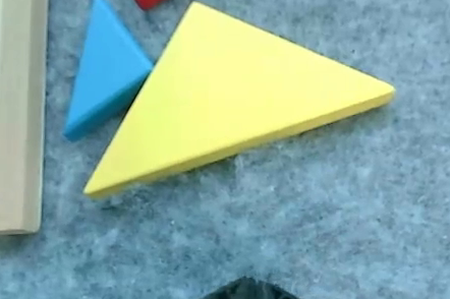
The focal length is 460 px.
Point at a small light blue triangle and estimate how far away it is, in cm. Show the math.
Pixel: (106, 67)
Endpoints: (79, 65), (143, 80)
Apparent size = √((143 - 79)² + (80 - 65)²) = 66 px
Physical size ≈ 2.0 cm
Distance from the camera = focal length · physical size / apparent size = 460 · 2.0 / 66 = 13.9 cm
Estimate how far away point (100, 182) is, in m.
0.134
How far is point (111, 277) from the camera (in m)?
0.138
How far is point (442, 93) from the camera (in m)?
0.138
